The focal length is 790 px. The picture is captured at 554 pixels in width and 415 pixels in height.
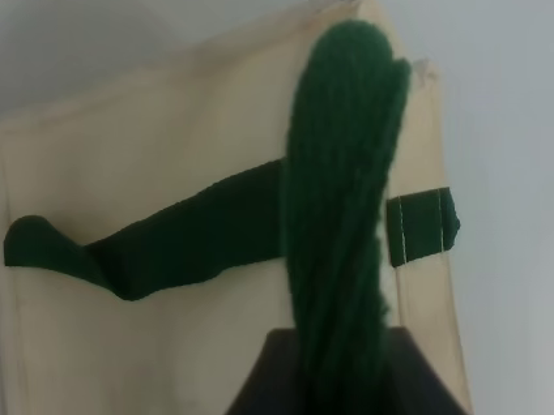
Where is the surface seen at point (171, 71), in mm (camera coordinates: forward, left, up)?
(432, 57, 74)

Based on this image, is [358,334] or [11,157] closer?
[358,334]

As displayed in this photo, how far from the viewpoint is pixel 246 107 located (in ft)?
1.35

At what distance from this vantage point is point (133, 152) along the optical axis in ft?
1.40

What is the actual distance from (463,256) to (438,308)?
0.04m

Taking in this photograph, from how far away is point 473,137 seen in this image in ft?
1.53

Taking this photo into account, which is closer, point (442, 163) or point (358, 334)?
point (358, 334)

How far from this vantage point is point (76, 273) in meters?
0.40

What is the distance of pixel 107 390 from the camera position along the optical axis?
413 mm

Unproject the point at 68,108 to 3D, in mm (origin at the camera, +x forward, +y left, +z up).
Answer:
(438, 113, 54)

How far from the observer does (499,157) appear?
465mm

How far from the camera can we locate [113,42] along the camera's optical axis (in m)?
0.45

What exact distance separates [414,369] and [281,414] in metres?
0.02

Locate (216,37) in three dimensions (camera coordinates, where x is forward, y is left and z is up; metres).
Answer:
(0.433, 0.033, 0.093)

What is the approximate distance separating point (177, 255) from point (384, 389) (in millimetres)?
297

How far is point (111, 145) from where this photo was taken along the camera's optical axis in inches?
16.98

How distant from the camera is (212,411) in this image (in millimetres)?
400

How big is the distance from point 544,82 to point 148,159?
24.2 cm

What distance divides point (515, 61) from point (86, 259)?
27.6cm

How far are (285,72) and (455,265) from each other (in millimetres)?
149
